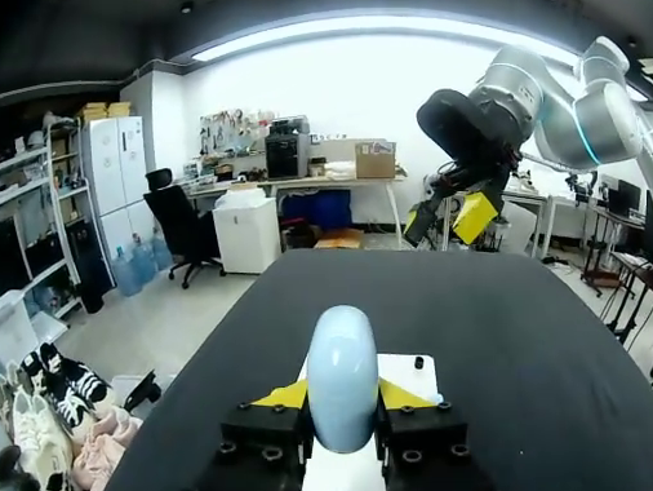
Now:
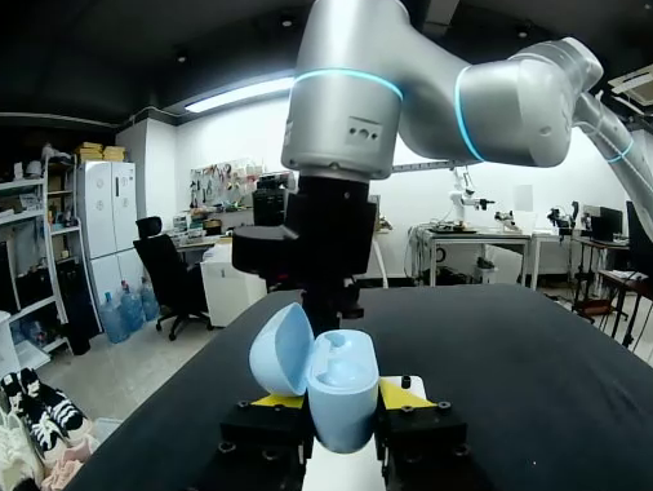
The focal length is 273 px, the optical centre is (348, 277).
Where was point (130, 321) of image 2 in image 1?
[143, 273]
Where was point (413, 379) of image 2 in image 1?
[426, 360]
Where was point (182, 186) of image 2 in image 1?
[192, 133]
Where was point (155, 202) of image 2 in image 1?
[164, 151]
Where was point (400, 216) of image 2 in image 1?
[416, 162]
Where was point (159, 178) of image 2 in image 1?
[167, 128]
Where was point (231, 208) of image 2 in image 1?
[243, 153]
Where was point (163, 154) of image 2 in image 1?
[170, 104]
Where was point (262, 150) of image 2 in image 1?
[274, 94]
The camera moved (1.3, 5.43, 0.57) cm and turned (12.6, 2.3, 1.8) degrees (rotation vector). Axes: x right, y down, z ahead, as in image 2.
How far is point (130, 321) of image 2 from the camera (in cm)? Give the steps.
Same point in image 1: (143, 273)
Lens distortion: too large to triangulate
Depth ≈ 208.0 cm
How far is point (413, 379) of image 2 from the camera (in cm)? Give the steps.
Same point in image 1: (426, 360)
Lens distortion: too large to triangulate
Depth ≈ 28.9 cm
